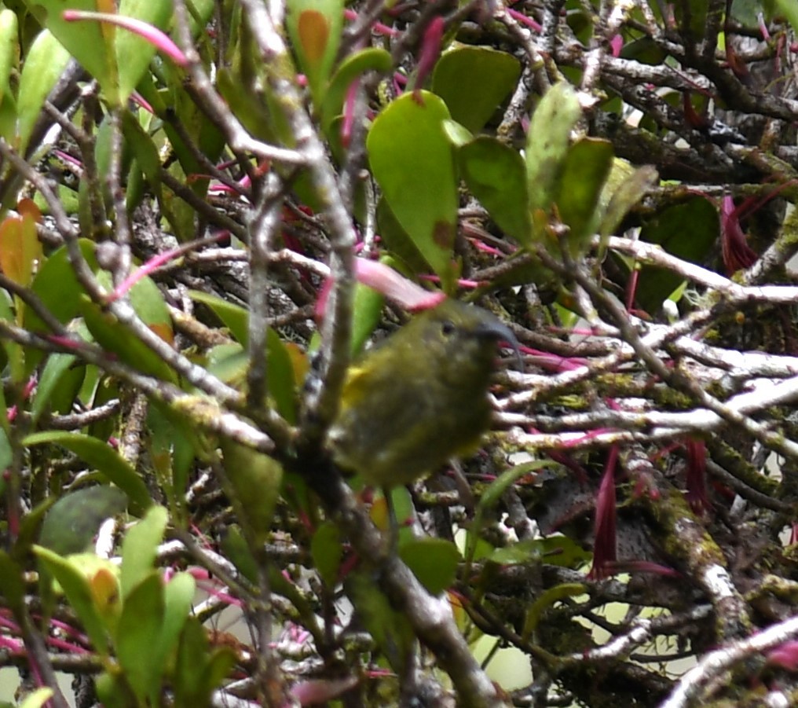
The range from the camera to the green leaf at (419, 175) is 0.424 metres.
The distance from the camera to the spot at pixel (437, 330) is 0.424 metres.
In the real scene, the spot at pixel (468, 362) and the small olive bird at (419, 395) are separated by 0.021 metres, point to point.
